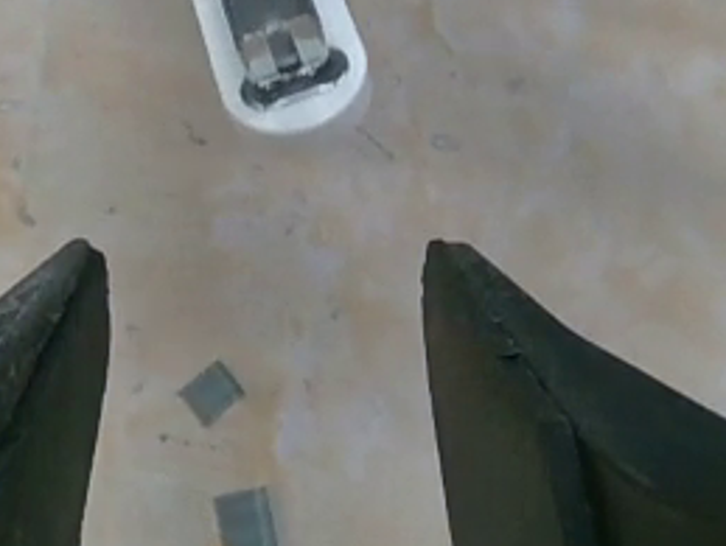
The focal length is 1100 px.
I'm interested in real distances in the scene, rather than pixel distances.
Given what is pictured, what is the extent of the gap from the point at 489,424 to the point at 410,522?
20.7 centimetres

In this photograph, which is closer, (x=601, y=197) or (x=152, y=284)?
(x=152, y=284)

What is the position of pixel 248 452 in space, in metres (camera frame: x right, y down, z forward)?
(-0.030, 0.046, 0.296)

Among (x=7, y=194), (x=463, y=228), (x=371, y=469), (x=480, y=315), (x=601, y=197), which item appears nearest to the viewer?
(x=480, y=315)

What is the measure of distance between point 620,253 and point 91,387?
25.5cm

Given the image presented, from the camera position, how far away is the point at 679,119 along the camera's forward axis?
38.9cm

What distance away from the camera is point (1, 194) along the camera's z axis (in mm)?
284

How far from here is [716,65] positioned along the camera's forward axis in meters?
0.403

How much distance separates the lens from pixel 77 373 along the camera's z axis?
0.416 ft

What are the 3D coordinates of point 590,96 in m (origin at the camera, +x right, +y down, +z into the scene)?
(0.077, -0.060, 0.375)

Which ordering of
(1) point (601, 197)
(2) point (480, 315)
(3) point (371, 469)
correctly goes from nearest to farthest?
(2) point (480, 315) < (3) point (371, 469) < (1) point (601, 197)

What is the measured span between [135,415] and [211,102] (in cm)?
9.2

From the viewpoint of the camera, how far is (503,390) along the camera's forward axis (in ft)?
0.336

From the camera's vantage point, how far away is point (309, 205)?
321 mm

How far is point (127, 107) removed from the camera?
304mm

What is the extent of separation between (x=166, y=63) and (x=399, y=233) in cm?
8.5

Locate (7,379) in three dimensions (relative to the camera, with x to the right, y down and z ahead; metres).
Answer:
(-0.032, 0.009, 0.098)

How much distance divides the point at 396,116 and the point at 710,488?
273mm

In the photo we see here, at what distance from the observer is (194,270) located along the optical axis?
0.301 m

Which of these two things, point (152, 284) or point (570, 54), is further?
point (570, 54)

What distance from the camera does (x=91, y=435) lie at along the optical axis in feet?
0.443

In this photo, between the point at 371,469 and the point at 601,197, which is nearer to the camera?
the point at 371,469

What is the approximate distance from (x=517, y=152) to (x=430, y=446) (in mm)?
100
